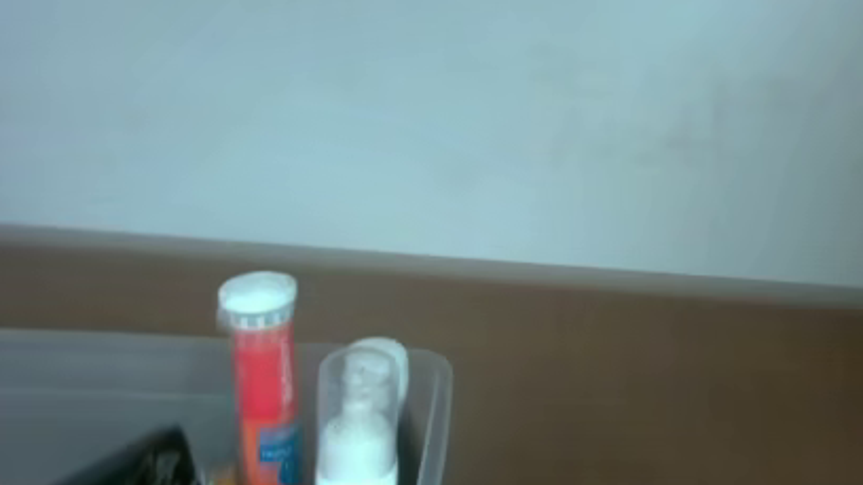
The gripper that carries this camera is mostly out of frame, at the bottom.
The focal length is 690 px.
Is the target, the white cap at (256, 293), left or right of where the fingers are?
Left.
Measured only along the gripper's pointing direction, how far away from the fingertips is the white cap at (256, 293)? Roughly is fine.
About 20cm.
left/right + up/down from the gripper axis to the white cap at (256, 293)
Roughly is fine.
12cm to the left, then 9cm down.
